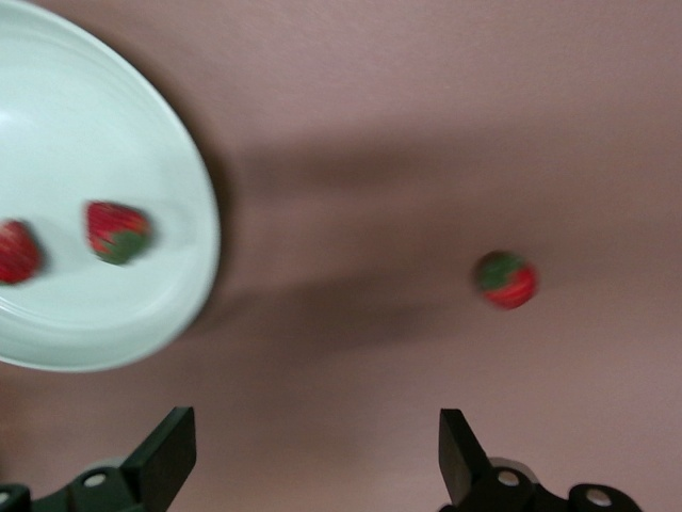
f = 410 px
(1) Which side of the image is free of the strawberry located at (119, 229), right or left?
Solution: Right.
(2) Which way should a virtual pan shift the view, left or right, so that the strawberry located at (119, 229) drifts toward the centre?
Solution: Left.
